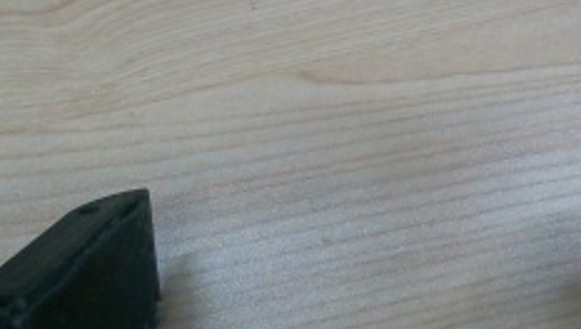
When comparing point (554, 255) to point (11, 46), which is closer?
point (554, 255)

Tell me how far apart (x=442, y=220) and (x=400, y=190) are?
0.013 m

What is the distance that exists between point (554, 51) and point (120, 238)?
0.403ft

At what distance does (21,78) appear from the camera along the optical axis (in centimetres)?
15.4

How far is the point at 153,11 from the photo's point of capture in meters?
0.159

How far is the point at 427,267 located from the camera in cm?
12.7

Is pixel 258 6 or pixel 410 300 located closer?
pixel 410 300

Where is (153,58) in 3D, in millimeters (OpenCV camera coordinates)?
(-37, -28, 153)

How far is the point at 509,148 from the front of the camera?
13.5 cm

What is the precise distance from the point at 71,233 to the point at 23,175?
0.230 ft

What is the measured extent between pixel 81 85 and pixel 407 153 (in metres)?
0.089

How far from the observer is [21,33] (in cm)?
16.0

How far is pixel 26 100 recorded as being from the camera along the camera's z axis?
151 millimetres

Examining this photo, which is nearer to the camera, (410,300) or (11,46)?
(410,300)

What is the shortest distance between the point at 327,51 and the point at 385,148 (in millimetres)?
32

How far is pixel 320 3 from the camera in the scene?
0.512ft

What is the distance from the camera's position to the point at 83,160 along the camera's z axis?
143 millimetres

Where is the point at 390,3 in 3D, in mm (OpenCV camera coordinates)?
(28, -45, 155)

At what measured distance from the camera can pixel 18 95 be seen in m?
0.152

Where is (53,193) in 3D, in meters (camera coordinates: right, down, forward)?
(-0.059, 0.007, 0.141)

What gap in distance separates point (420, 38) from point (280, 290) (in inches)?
3.07
